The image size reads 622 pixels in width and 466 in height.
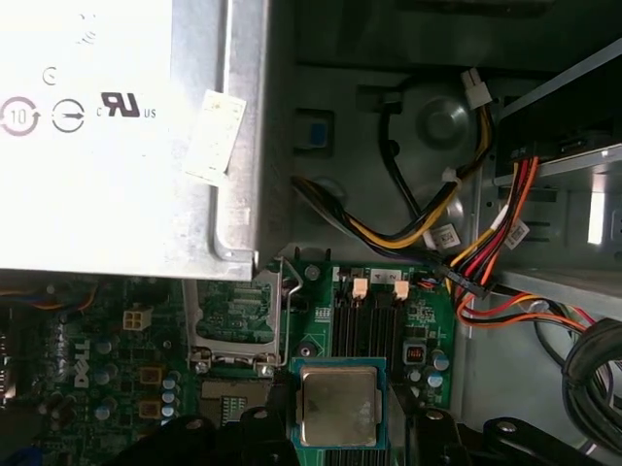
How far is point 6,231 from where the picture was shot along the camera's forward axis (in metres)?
0.06

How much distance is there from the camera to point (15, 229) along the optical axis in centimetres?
6.4

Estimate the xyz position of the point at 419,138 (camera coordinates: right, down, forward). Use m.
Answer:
(0.061, -0.056, 0.216)

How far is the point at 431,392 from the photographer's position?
209 millimetres

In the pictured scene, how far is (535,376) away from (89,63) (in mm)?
263

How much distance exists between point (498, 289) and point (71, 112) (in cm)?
19.4

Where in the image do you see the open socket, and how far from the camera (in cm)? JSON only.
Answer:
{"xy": [234, 309], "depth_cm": 20.7}

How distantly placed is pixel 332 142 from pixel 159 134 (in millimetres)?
160

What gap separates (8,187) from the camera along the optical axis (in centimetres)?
6.4

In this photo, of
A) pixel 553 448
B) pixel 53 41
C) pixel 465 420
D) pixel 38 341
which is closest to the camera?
pixel 53 41

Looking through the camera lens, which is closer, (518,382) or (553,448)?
(553,448)

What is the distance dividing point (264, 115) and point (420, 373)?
0.18 m

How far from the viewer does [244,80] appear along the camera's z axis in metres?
0.06

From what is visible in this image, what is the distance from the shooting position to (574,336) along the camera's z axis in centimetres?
19.5

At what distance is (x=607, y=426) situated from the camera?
175 millimetres

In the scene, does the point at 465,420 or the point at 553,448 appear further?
the point at 465,420

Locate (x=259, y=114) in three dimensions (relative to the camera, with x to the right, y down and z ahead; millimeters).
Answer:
(-9, -21, 65)

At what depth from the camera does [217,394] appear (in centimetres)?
20.7
